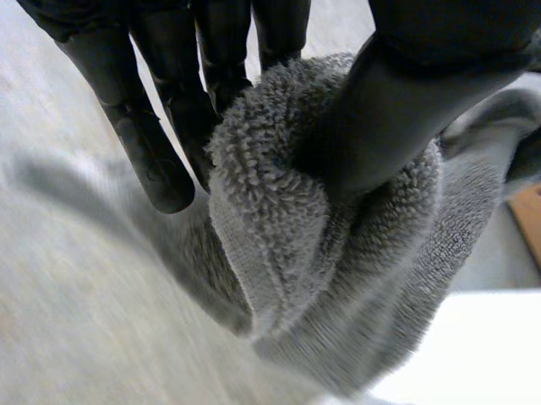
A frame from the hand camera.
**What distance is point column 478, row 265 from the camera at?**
41.0 inches

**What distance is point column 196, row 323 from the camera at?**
24.4 inches

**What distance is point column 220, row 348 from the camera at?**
24.7 inches

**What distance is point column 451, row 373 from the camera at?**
22.2 inches

